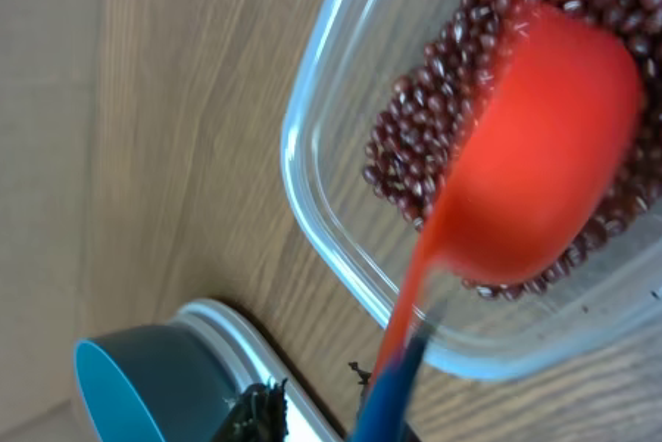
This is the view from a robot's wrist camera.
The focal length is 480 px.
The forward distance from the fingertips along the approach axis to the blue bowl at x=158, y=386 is 15.5 cm.
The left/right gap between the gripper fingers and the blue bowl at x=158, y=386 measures 10.4 cm left.
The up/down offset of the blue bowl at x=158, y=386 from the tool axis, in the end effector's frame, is 13.5 cm down.
